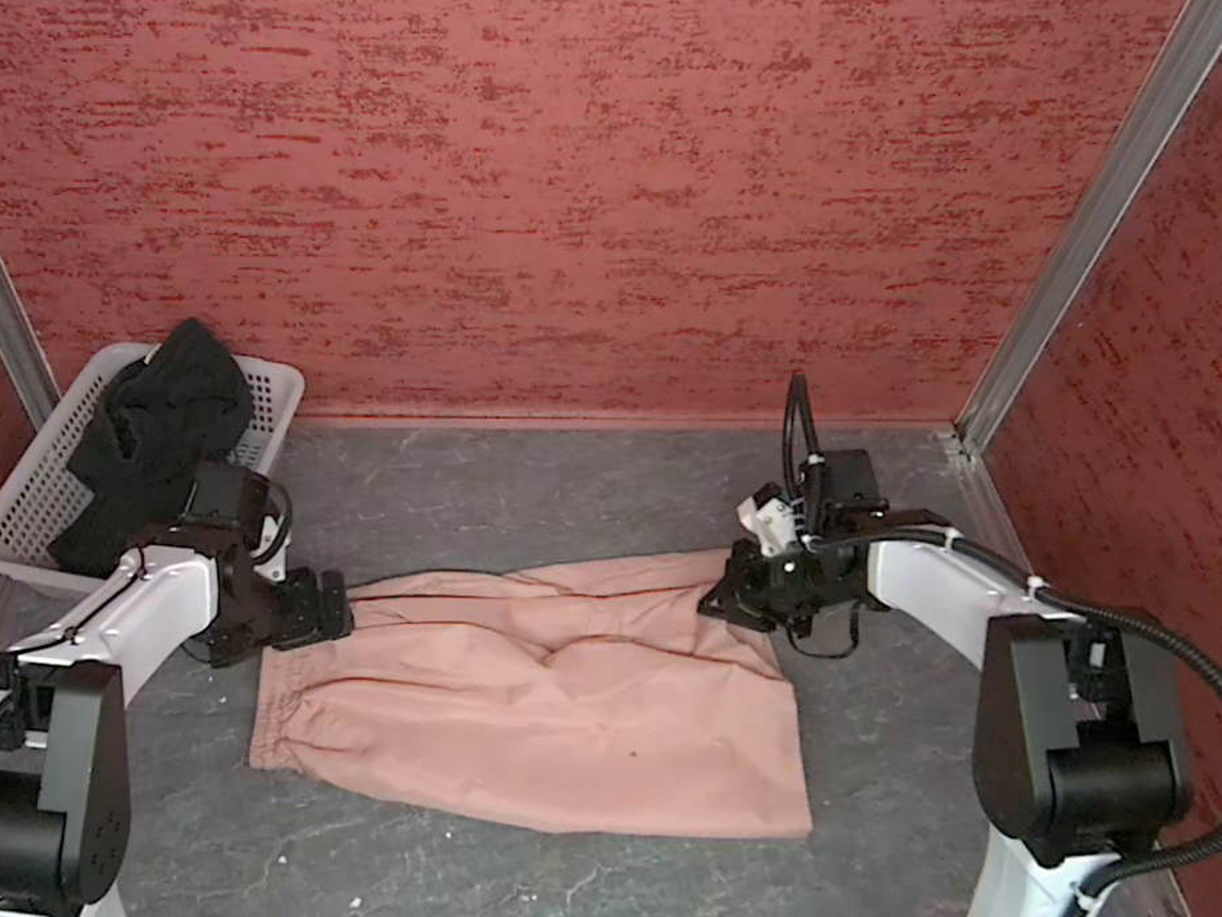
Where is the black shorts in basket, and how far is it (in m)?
(181, 405), 1.124 m
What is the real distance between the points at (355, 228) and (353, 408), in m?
0.28
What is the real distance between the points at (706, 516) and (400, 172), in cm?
52.4
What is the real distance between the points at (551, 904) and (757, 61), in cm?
79.8
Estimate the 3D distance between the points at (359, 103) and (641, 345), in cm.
44.1
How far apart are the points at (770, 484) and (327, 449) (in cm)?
54.4
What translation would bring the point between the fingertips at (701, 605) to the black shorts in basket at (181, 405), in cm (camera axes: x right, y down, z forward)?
-57.4, -22.1, 13.1
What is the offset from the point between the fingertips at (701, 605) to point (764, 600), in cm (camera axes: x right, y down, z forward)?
3.4, -1.4, -10.0
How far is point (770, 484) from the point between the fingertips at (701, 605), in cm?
14.2
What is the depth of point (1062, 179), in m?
1.01
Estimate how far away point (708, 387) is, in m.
1.22
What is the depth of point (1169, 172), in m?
0.95
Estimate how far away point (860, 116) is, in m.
0.95
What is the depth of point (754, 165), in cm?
98.6
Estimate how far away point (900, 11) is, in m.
0.87
